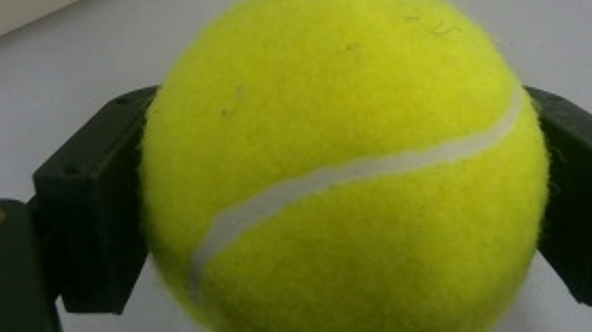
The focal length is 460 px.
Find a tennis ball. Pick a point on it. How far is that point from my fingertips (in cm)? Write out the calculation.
Where the fingertips would meet: at (335, 160), depth: about 11.2 cm
Tennis ball: at (346, 162), depth: about 6.0 cm
Forward = object depth - fingertip depth = 6.0 - 11.2 = -5.2 cm
Right of the fingertips: about -0.3 cm
Down from the fingertips: about -0.4 cm
Straight-line distance = sqrt(forward^2 + right^2 + down^2) = sqrt((-5.2)^2 + (-0.3)^2 + (-0.4)^2) = 5.2 cm
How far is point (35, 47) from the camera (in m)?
0.12
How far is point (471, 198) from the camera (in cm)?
6.2
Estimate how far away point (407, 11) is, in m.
0.07
